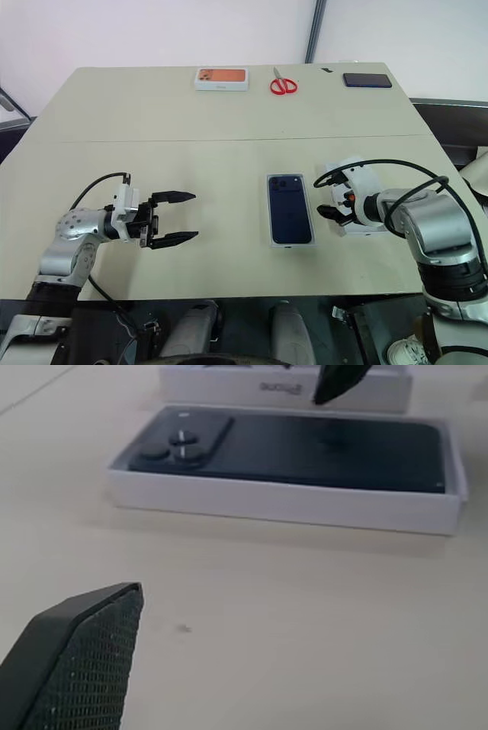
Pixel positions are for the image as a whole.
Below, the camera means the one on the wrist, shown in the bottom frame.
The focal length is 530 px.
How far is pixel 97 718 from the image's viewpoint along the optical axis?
80 mm

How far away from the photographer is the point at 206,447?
0.883ft

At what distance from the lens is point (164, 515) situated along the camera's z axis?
26.5cm

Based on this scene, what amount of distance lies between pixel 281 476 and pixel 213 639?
0.090 meters

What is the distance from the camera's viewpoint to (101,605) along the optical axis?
86 millimetres

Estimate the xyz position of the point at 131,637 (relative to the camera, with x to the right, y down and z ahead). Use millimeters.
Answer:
(-21, 17, 99)

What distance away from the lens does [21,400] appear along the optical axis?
403 mm

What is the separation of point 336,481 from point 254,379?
15.1 centimetres

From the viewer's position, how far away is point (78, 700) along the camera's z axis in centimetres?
7.3

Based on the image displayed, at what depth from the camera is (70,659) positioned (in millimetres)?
71

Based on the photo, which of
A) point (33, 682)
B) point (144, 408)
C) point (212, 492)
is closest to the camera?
point (33, 682)

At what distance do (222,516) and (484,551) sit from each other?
0.122 m

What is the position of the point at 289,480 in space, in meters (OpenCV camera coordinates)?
(0.021, -0.031, 0.245)

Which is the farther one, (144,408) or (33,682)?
(144,408)

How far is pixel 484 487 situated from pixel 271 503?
11.7 cm

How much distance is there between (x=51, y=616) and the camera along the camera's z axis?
0.078 m

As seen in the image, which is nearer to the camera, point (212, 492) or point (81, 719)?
point (81, 719)

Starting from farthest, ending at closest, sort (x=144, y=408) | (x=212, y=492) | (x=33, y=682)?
(x=144, y=408) > (x=212, y=492) > (x=33, y=682)

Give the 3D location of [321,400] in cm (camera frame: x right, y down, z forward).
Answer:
(4.3, -8.1, 29.3)

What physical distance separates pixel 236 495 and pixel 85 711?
182mm

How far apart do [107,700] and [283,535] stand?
16.9cm

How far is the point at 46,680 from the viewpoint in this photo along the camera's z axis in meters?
0.065
